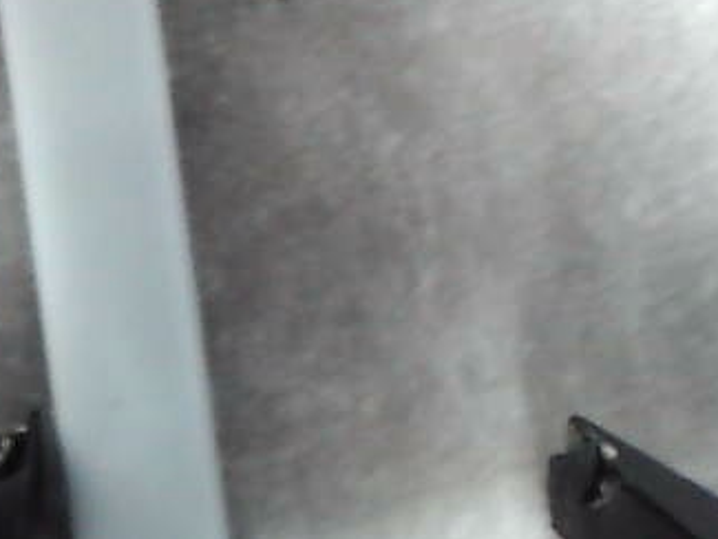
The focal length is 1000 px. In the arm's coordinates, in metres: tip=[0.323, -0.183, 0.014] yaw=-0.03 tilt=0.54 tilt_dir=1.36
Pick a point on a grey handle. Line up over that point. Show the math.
Grey handle: at (109, 272)
Where the gripper would land: (297, 455)
Gap right in the image ≈ -0.025 m
Gap up in the image ≈ 0.023 m
Image right, in the arm's axes = (cos(yaw), sin(yaw)) = (cos(-0.03), sin(-0.03)) = (1.000, -0.030)
Image up, in the arm's axes = (-sin(yaw), cos(yaw)) = (0.030, 1.000)
Move = gap right × image right + gap up × image up = -0.025 × (1.000, -0.030) + 0.023 × (0.030, 1.000) = (-0.024, 0.024) m
New position = tip + move = (0.323, -0.183) + (-0.024, 0.024) = (0.299, -0.159) m
Distance to move = √((-0.024)² + 0.024²) = 0.034 m
Lined up already (within 0.02 m)? 0.034 ≥ 0.02, so no
